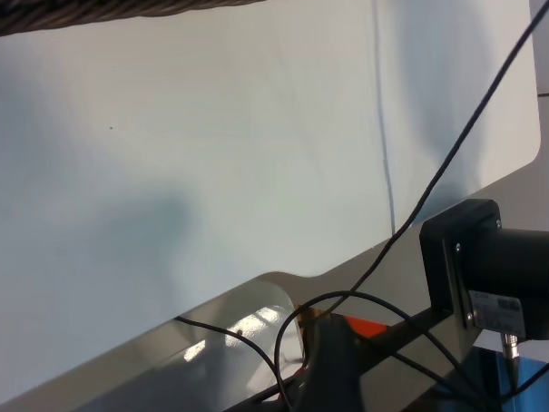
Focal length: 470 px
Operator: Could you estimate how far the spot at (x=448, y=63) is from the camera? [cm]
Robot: about 43 cm
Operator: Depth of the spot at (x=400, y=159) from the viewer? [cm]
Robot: about 40 cm
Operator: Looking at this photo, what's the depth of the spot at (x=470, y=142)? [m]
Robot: about 0.46 m
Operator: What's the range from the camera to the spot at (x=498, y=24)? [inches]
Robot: about 19 in
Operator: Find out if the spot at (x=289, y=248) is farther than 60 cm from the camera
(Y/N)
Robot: N
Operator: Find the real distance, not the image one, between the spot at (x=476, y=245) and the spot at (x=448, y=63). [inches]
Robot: about 7 in
